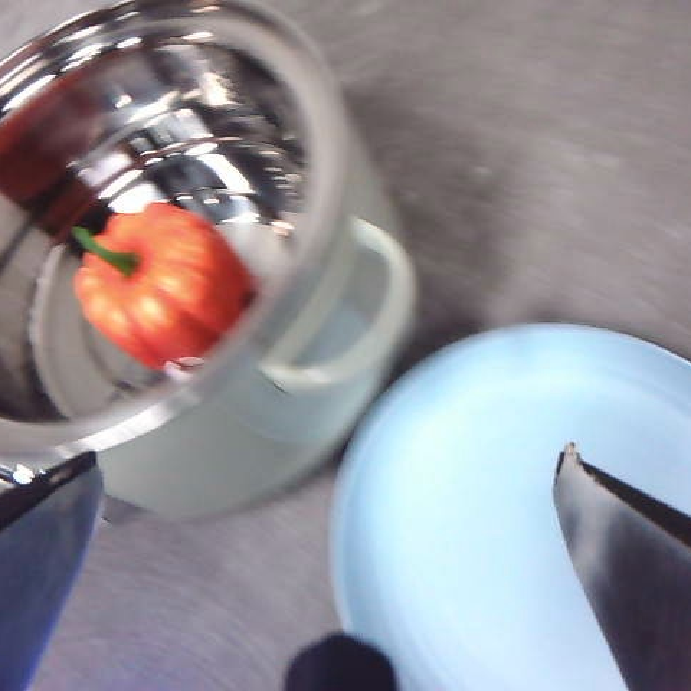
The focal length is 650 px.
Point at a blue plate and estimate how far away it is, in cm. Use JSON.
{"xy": [507, 490], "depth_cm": 31.0}
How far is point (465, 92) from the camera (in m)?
0.41
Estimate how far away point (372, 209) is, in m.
0.26
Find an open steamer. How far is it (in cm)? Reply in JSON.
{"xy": [236, 418], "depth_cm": 25.2}
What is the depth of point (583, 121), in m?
0.38
